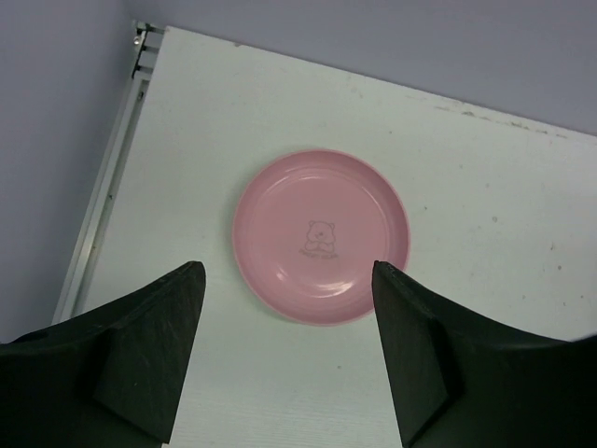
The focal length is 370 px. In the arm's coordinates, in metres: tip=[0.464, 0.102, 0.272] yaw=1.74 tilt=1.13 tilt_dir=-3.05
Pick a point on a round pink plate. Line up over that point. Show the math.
Round pink plate: pixel (321, 235)
Where the gripper would land: (258, 298)
Gap right in the image: about 0.072 m
Gap up in the image: about 0.073 m
Image right, in the arm's axes = (cos(yaw), sin(yaw)) = (cos(1.74), sin(1.74)) = (-0.168, 0.986)
Image up, in the arm's axes = (-sin(yaw), cos(yaw)) = (-0.986, -0.168)
Move = gap right * image right + gap up * image up = 0.072 * (-0.168, 0.986) + 0.073 * (-0.986, -0.168) = (-0.084, 0.059) m
Target = tip + move = (0.464, 0.102) + (-0.084, 0.059) = (0.380, 0.161) m
Distance to move = sqrt((-0.084)^2 + 0.059^2) = 0.103 m
Lined up before the move (within 0.02 m)? 0.103 >= 0.02, so no
